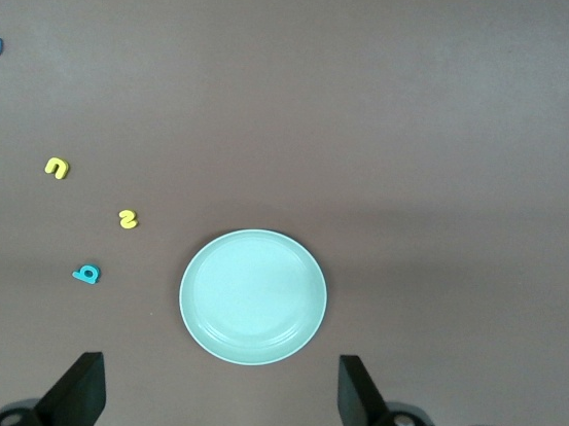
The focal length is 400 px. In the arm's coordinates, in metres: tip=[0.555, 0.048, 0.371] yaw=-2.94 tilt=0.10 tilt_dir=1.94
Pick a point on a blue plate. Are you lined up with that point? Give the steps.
Blue plate: pixel (252, 286)
Where the gripper would land: (236, 204)
Error right in the picture ≈ 0.021 m
Error up in the picture ≈ -0.117 m
Picture right, in the arm's axes = (cos(yaw), sin(yaw)) = (cos(-2.94), sin(-2.94)) = (-0.980, -0.200)
Picture up, in the arm's axes = (-sin(yaw), cos(yaw)) = (0.200, -0.980)
Move = error right × picture right + error up × picture up = 0.021 × (-0.980, -0.200) + (-0.117) × (0.200, -0.980) = (-0.044, 0.110) m
Target = tip + move = (0.555, 0.048) + (-0.044, 0.110) = (0.511, 0.158) m
Distance to move = √((-0.044)² + 0.110²) = 0.118 m
Lined up (within 0.02 m)? 0.118 ≥ 0.02, so no
